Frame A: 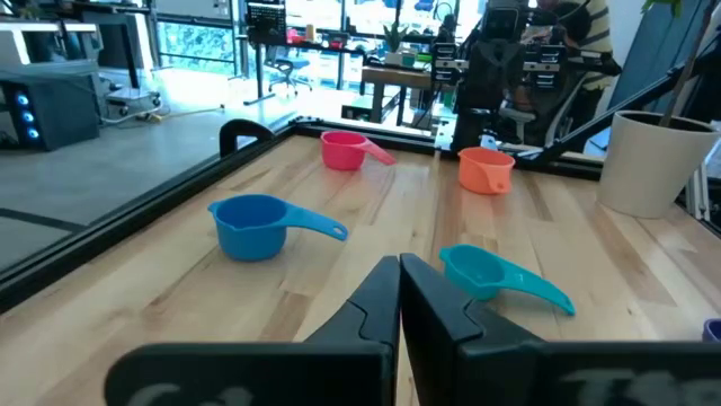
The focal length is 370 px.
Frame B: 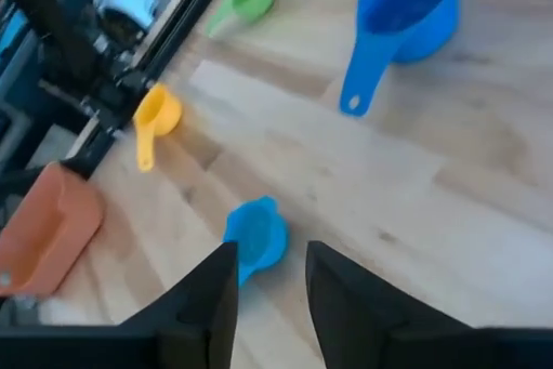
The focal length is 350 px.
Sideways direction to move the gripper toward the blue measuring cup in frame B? right
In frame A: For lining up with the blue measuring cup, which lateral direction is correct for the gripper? left
